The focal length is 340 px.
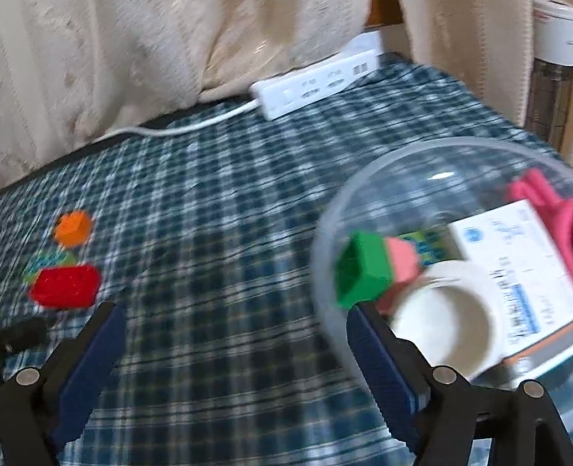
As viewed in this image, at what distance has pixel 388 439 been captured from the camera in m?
0.144

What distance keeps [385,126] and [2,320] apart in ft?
1.450

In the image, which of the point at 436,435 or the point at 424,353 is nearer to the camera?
the point at 436,435

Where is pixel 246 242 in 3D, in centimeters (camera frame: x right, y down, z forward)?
(-3.0, 0.8, 26.2)

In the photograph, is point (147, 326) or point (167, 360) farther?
point (147, 326)

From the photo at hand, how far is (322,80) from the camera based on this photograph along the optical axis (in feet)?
1.331

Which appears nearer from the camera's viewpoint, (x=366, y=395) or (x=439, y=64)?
(x=366, y=395)

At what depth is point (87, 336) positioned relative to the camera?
0.083 metres

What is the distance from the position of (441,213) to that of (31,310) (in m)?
0.361

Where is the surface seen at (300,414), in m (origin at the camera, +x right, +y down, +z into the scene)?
(0.010, 0.095, 0.163)

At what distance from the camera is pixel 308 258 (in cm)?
23.6

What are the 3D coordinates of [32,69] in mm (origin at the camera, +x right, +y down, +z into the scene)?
(-378, -248, 368)

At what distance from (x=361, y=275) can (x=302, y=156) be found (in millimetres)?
191

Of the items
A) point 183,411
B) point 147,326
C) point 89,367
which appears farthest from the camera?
point 147,326

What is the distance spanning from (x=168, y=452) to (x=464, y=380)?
0.520 ft

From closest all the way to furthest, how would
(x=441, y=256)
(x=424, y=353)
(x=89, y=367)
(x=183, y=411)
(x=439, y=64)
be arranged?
(x=89, y=367)
(x=424, y=353)
(x=183, y=411)
(x=441, y=256)
(x=439, y=64)

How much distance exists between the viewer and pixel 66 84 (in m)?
0.400

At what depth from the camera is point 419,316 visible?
0.502ft

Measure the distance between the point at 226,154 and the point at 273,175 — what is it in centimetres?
7.8

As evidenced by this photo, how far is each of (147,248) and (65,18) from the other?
14.56 inches

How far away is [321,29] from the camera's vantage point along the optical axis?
1.114 feet

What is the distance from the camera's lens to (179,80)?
40.6 cm

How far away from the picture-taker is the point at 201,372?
19.0 centimetres
